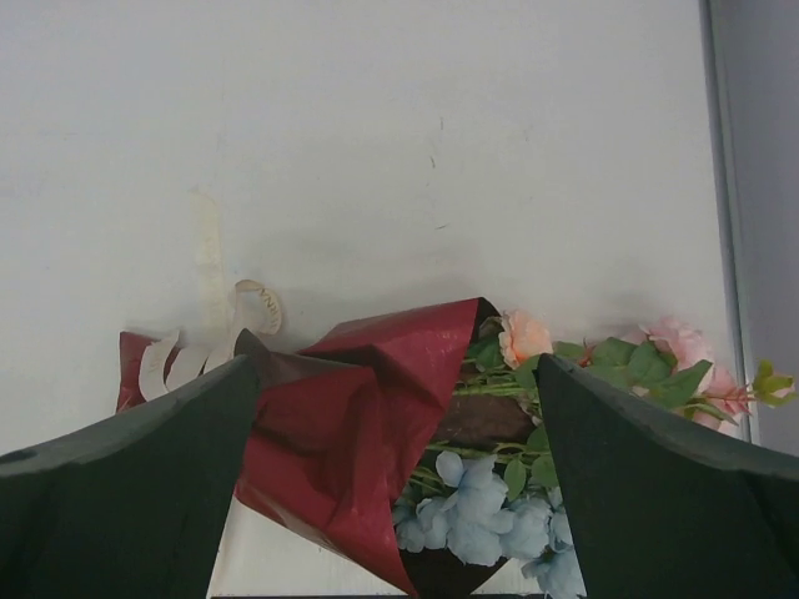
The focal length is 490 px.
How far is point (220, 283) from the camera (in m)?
0.491
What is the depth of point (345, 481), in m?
0.348
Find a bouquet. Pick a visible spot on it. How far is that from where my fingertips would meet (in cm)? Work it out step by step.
Where the fingertips would meet: pixel (397, 360), depth: about 14.9 cm
Bouquet: pixel (397, 449), depth: about 37.8 cm
Ahead = object depth - fingertip depth = 37.8 - 14.9 = 22.9 cm
Right of the fingertips: about -0.2 cm
Down from the fingertips: about 9.7 cm
Total distance = sqrt(ahead^2 + right^2 + down^2) = sqrt(22.9^2 + (-0.2)^2 + 9.7^2) = 24.9 cm
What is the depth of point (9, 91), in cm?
51.4
